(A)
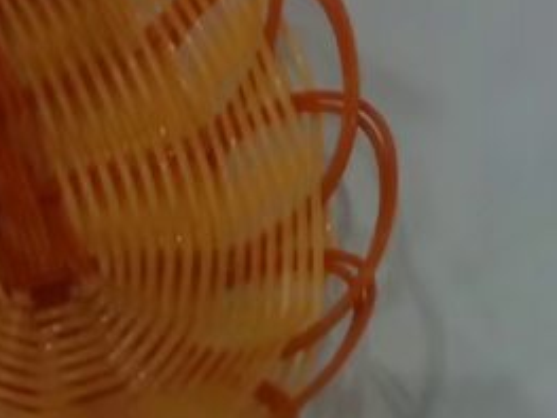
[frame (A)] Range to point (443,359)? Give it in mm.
Around 263 millimetres.

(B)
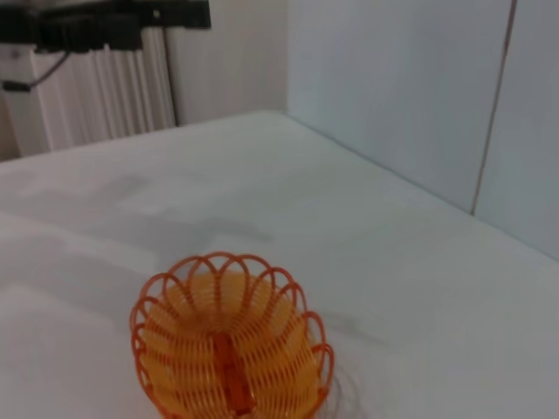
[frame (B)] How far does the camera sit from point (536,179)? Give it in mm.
Around 496 millimetres.

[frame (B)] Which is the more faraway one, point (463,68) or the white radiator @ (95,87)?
The white radiator @ (95,87) is further away.

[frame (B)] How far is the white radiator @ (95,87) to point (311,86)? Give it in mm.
Looks like 857 millimetres.

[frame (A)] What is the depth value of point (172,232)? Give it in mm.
I'd estimate 249 millimetres.

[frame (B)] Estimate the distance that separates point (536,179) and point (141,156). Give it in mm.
About 497 millimetres, straight-line.

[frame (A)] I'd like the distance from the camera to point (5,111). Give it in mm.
Estimated at 259 millimetres.

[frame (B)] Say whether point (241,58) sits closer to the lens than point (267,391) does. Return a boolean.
false

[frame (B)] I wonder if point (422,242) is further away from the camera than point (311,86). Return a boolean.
false

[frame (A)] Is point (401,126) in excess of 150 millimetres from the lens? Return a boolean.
true

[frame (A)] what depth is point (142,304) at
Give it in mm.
Looks like 242 millimetres.

